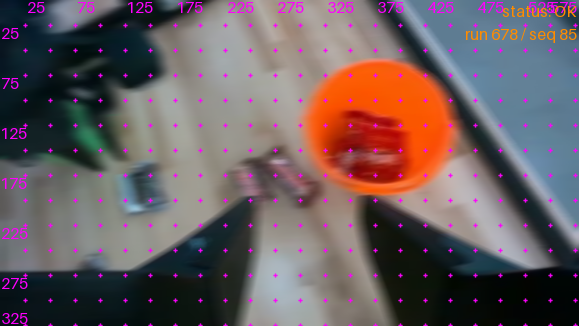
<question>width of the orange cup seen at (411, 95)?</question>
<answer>0.148 m.</answer>
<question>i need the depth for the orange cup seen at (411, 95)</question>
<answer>0.337 m.</answer>
